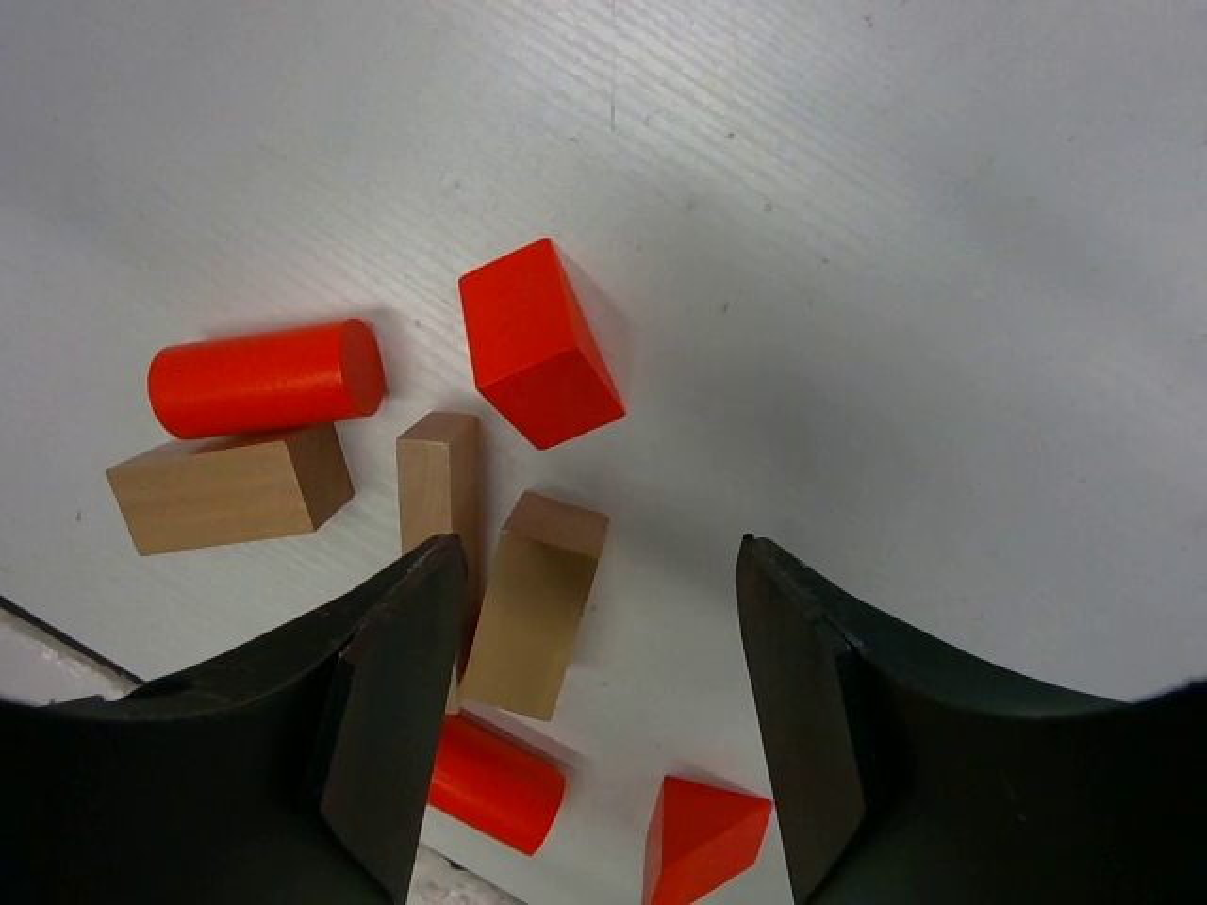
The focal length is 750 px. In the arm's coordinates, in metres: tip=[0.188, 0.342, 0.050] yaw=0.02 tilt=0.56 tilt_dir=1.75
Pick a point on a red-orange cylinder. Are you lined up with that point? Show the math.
Red-orange cylinder: pixel (308, 376)
Going straight down, the gripper lands at: (617, 477)
Offset right in the picture ≈ -0.068 m
Offset up in the picture ≈ 0.031 m
Picture right, in the arm's axes = (cos(yaw), sin(yaw)) = (cos(0.02), sin(0.02)) = (1.000, 0.020)
Picture up, in the arm's axes = (-sin(yaw), cos(yaw)) = (-0.020, 1.000)
Move = offset right · picture right + offset up · picture up = -0.068 · (1.000, 0.020) + 0.031 · (-0.020, 1.000) = (-0.069, 0.030) m
Target = tip + move = (0.188, 0.342) + (-0.069, 0.030) = (0.119, 0.372) m
Length of the move = √((-0.069)² + 0.030²) = 0.075 m
Lined up (within 0.02 m)? 0.075 ≥ 0.02, so no
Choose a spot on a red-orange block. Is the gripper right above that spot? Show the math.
Red-orange block: pixel (534, 353)
Going straight down, the gripper lands at: (617, 477)
Offset right in the picture ≈ -0.016 m
Offset up in the picture ≈ 0.036 m
Picture right, in the arm's axes = (cos(yaw), sin(yaw)) = (cos(0.02), sin(0.02)) = (1.000, 0.020)
Picture up, in the arm's axes = (-sin(yaw), cos(yaw)) = (-0.020, 1.000)
Move = offset right · picture right + offset up · picture up = -0.016 · (1.000, 0.020) + 0.036 · (-0.020, 1.000) = (-0.017, 0.036) m
Target = tip + move = (0.188, 0.342) + (-0.017, 0.036) = (0.171, 0.378) m
Length of the move = √((-0.017)² + 0.036²) = 0.040 m
Lined up (within 0.02 m)? 0.040 ≥ 0.02, so no
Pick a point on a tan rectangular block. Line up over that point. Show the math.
Tan rectangular block: pixel (195, 494)
Going straight down, the gripper lands at: (617, 477)
Offset right in the picture ≈ -0.101 m
Offset up in the picture ≈ 0.002 m
Picture right, in the arm's axes = (cos(yaw), sin(yaw)) = (cos(0.02), sin(0.02)) = (1.000, 0.020)
Picture up, in the arm's axes = (-sin(yaw), cos(yaw)) = (-0.020, 1.000)
Move = offset right · picture right + offset up · picture up = -0.101 · (1.000, 0.020) + 0.002 · (-0.020, 1.000) = (-0.101, 0.000) m
Target = tip + move = (0.188, 0.342) + (-0.101, 0.000) = (0.087, 0.342) m
Length of the move = √((-0.101)² + 0.000²) = 0.101 m
Lined up to begin with (within 0.02 m)? 0.101 ≥ 0.02, so no
